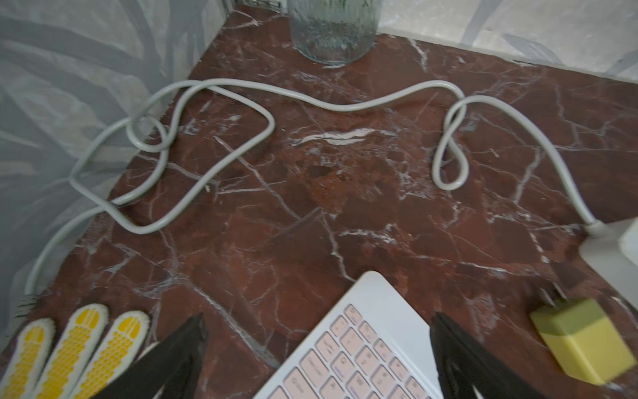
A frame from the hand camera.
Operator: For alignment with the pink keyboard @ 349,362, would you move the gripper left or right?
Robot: right
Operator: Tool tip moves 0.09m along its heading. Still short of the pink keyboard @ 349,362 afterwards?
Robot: no
